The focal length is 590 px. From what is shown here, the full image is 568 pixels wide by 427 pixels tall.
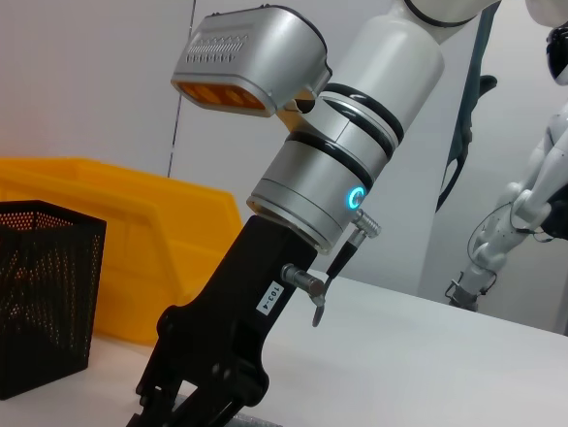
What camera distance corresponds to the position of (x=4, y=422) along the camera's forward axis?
0.348 meters

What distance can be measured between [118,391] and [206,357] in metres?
0.129

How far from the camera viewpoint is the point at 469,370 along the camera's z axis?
1.861 ft

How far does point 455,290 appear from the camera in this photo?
204.0cm

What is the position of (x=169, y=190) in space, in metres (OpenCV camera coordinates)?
(-0.115, -0.023, 0.588)

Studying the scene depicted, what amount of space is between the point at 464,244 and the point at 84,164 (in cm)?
206.2

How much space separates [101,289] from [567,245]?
2.209 m

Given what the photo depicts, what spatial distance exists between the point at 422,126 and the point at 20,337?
62.2 cm

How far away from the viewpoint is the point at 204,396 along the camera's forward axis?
305mm

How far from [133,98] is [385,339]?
0.440 meters

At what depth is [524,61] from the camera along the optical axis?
7.546ft

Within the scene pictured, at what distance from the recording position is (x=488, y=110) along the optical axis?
7.729 feet

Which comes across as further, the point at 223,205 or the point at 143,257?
the point at 223,205

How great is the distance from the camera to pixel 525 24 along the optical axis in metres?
2.283

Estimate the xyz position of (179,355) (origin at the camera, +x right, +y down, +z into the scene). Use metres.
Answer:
(-0.057, 0.077, 0.322)

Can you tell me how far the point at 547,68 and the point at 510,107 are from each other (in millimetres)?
191

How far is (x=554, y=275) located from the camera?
233.2 centimetres

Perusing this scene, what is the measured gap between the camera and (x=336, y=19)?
0.836 meters

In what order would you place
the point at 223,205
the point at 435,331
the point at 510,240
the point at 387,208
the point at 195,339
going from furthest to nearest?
the point at 510,240
the point at 387,208
the point at 435,331
the point at 223,205
the point at 195,339

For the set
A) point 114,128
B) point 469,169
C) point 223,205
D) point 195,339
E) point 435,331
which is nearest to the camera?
point 195,339

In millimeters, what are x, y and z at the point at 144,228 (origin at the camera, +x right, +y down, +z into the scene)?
(-107, 12, 455)

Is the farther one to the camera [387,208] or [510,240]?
[510,240]

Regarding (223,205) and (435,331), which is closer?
(223,205)
